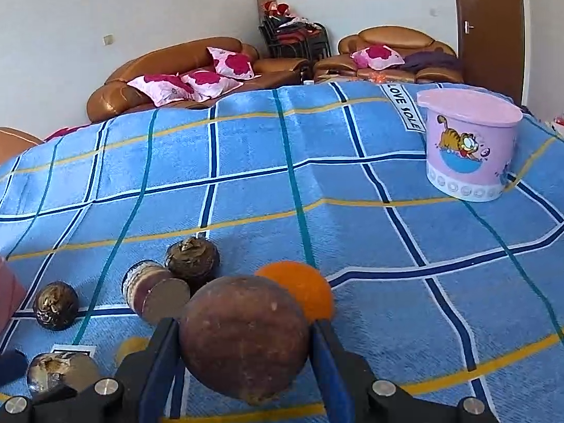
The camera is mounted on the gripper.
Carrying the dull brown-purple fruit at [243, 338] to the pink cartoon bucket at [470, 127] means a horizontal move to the right in the frame.
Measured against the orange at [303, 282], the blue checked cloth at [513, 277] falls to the right in the image.
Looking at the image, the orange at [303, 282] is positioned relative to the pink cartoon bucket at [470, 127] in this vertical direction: down.
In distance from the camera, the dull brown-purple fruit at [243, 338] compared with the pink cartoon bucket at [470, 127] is closer.
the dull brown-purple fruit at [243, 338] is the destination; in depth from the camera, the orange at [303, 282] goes closer
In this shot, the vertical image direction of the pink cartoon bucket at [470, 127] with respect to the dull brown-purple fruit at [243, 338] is up.
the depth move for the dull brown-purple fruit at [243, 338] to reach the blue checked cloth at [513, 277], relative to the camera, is farther
